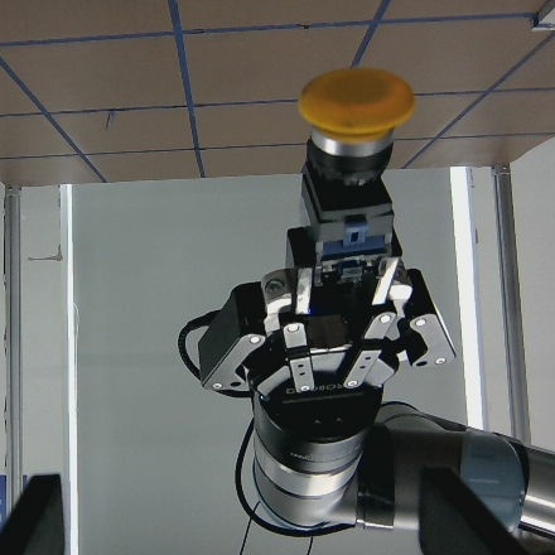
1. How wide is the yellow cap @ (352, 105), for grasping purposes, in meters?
0.027 meters
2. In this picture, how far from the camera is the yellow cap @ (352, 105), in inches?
8.3 inches
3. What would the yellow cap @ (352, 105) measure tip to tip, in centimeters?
4.1 centimeters
